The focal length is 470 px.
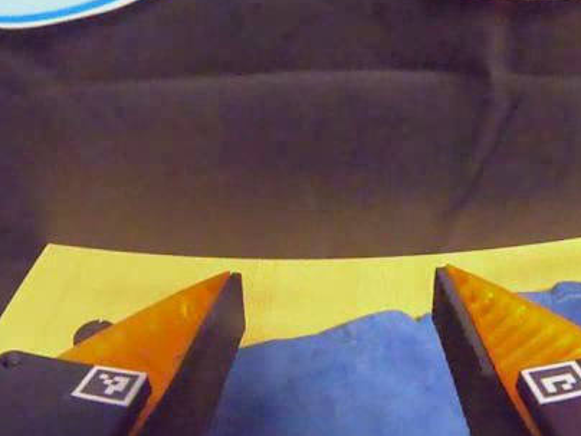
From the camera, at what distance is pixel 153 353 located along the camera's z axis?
0.11 m

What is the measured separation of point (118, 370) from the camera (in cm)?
9.3

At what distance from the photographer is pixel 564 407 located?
0.07 m

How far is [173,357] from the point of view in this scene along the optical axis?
0.11 meters

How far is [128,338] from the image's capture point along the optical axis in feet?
0.38

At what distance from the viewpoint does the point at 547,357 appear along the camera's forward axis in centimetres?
9.5

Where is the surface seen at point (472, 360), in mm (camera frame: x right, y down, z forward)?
(45, 44, 107)

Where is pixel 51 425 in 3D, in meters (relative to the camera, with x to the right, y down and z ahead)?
(-0.045, 0.047, 0.070)

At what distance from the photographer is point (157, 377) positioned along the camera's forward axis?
0.327 ft

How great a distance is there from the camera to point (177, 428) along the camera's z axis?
0.10 meters

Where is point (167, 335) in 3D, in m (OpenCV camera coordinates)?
(-0.033, 0.038, 0.119)

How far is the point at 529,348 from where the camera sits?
101mm
